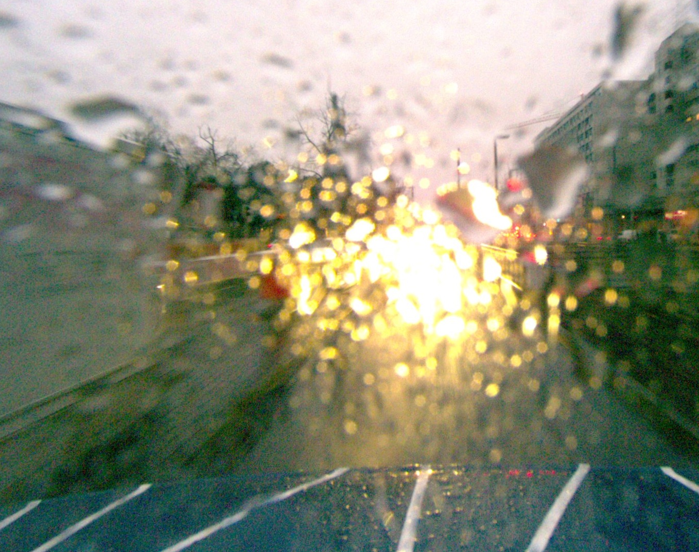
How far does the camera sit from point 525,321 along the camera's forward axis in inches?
319

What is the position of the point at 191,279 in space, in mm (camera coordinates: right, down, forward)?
(-1661, 15, 5510)

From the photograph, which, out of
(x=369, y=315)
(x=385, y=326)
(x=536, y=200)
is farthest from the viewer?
(x=536, y=200)

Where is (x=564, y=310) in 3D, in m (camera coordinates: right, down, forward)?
(4.18, 0.69, 8.60)

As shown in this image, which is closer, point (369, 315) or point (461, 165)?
point (369, 315)

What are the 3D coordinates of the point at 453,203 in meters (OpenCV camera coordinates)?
(14.33, -9.79, 61.74)

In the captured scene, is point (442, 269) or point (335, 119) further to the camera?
point (442, 269)

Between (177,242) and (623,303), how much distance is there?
28.9 feet

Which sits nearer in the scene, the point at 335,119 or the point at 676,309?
the point at 676,309

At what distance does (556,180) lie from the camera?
71.2 meters

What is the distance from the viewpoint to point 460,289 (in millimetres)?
13486

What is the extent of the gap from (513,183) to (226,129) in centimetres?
2345

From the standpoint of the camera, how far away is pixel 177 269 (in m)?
5.25

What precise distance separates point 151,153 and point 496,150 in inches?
464

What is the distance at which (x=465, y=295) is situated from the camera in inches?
475

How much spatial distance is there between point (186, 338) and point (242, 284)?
126 cm

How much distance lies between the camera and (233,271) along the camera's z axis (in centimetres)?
660

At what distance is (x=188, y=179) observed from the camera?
18.4 feet

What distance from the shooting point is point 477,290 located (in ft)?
42.4

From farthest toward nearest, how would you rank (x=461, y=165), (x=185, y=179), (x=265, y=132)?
(x=461, y=165)
(x=265, y=132)
(x=185, y=179)

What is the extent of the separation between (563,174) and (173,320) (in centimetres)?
7632

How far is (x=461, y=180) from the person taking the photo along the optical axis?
44677 millimetres

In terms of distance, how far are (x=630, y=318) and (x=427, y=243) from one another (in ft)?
64.0
